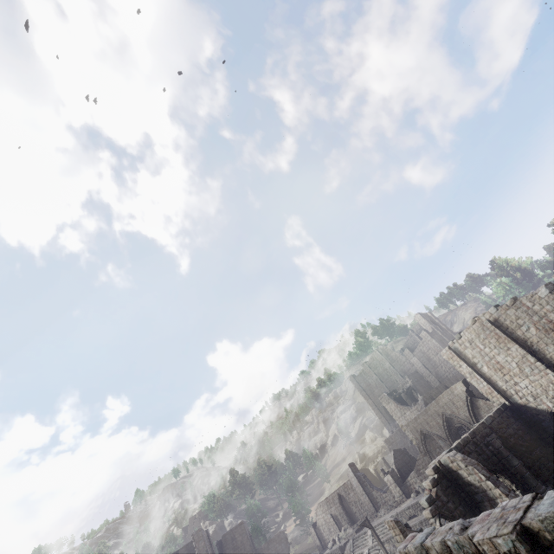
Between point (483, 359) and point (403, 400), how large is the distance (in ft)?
93.3

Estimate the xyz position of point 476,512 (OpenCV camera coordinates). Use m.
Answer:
(12.83, 15.17, 17.81)

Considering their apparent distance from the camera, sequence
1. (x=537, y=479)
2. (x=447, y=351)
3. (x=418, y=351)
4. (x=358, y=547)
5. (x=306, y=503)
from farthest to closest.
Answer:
(x=306, y=503)
(x=418, y=351)
(x=358, y=547)
(x=447, y=351)
(x=537, y=479)

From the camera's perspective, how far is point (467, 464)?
703 inches

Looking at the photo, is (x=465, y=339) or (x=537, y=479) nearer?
(x=537, y=479)

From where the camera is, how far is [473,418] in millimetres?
27078

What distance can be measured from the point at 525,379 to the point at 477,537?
901 inches

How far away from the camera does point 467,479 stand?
18094mm

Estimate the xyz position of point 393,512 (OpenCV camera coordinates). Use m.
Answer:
(13.52, 27.38, 32.16)

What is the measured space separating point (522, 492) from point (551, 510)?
836 inches

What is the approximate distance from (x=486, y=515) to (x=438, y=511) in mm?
14888

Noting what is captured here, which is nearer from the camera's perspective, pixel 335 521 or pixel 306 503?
pixel 335 521

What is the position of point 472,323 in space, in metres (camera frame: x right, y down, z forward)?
(17.69, 4.20, 25.11)

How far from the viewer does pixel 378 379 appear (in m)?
57.2

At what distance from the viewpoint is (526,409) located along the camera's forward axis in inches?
912

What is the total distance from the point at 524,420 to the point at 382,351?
1345 inches

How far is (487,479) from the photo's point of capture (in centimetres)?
1692

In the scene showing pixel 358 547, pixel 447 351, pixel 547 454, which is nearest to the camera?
pixel 547 454

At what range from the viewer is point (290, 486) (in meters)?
72.6

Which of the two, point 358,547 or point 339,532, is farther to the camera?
point 339,532

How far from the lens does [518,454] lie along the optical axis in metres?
21.0

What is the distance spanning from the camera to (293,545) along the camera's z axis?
200 ft

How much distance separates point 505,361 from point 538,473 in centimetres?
794
